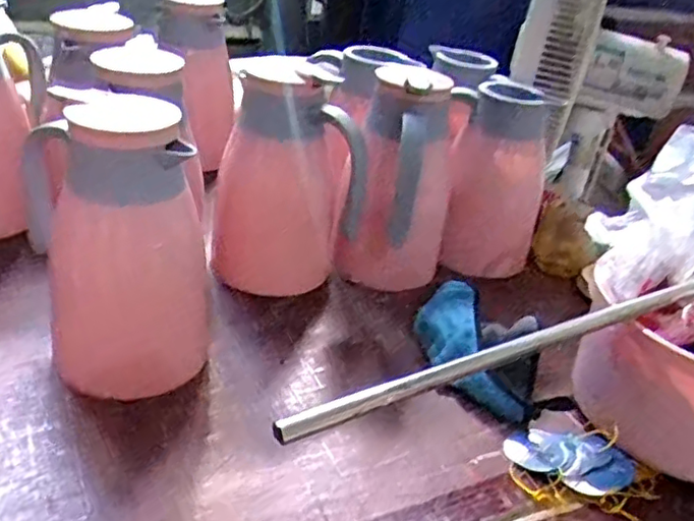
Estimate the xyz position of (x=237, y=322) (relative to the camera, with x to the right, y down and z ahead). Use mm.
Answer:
(-118, 67, 728)

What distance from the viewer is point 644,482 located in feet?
1.916

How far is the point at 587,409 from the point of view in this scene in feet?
2.157

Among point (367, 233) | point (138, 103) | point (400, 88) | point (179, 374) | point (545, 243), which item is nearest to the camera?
point (138, 103)

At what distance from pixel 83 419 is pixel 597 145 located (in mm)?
918

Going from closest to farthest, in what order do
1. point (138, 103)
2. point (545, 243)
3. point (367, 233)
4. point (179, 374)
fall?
1. point (138, 103)
2. point (179, 374)
3. point (367, 233)
4. point (545, 243)

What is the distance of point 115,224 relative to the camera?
556mm

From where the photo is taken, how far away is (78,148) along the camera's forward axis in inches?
20.76

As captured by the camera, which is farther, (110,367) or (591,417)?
(591,417)

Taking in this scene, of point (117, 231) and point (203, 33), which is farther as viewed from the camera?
point (203, 33)

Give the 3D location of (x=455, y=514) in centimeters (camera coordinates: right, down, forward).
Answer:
(8.7, 20.3, 53.7)

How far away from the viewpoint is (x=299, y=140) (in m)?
0.753

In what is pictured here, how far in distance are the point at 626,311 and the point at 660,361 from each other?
0.158 ft

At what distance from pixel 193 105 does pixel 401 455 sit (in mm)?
645

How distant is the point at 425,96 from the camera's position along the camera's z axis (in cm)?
70.7

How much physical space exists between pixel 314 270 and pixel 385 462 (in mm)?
327

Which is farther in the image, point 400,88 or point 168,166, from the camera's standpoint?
point 400,88

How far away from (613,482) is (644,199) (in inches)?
10.59

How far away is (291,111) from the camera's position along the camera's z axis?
0.723 meters

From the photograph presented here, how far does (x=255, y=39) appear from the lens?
2.442 meters

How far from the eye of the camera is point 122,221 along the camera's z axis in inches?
21.92

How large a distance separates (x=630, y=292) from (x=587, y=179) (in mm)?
621

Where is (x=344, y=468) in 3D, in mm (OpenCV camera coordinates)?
(-2, 175, 565)
